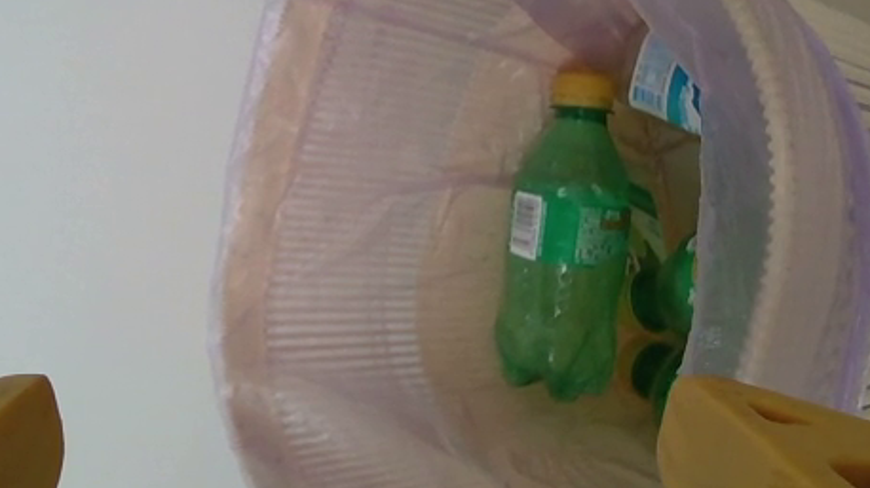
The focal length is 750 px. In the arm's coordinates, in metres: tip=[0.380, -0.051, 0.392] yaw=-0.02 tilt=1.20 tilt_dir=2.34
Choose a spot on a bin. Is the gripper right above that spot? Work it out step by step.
Bin: pixel (380, 319)
Going straight down, the gripper lands at: (811, 385)
Gap right in the picture ~ -0.251 m
Gap up in the picture ~ 0.015 m
Picture right, in the arm's axes = (cos(yaw), sin(yaw)) = (cos(-0.02), sin(-0.02)) = (1.000, -0.020)
Picture up, in the arm's axes = (-sin(yaw), cos(yaw)) = (0.020, 1.000)
Move = gap right * picture right + gap up * picture up = -0.251 * (1.000, -0.020) + 0.015 * (0.020, 1.000) = (-0.251, 0.020) m
Goal = tip + move = (0.380, -0.051) + (-0.251, 0.020) = (0.129, -0.031) m
Distance to move = sqrt((-0.251)**2 + 0.020**2) = 0.252 m
Lined up (within 0.02 m)? 0.252 >= 0.02, so no
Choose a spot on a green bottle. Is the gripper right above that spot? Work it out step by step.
Green bottle: pixel (565, 261)
Going straight down, the gripper lands at: (811, 385)
Gap right in the picture ~ -0.185 m
Gap up in the picture ~ 0.042 m
Picture right, in the arm's axes = (cos(yaw), sin(yaw)) = (cos(-0.02), sin(-0.02)) = (1.000, -0.020)
Picture up, in the arm's axes = (-sin(yaw), cos(yaw)) = (0.020, 1.000)
Move = gap right * picture right + gap up * picture up = -0.185 * (1.000, -0.020) + 0.042 * (0.020, 1.000) = (-0.184, 0.046) m
Goal = tip + move = (0.380, -0.051) + (-0.184, 0.046) = (0.196, -0.005) m
Distance to move = sqrt((-0.184)**2 + 0.046**2) = 0.190 m
Lined up (within 0.02 m)? 0.190 >= 0.02, so no
